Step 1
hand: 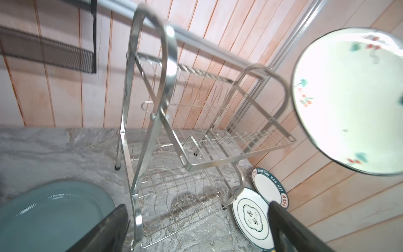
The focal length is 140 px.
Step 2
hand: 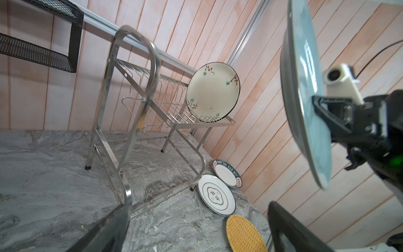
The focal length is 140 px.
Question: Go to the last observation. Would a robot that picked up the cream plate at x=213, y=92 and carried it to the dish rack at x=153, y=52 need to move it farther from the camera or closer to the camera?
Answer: closer

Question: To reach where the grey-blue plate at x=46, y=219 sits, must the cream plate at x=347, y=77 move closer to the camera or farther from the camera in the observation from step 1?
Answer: farther

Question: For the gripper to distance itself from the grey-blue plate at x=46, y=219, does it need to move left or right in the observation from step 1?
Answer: right

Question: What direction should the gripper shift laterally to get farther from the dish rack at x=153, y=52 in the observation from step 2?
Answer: right

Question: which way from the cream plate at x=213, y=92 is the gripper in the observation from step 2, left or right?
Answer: left

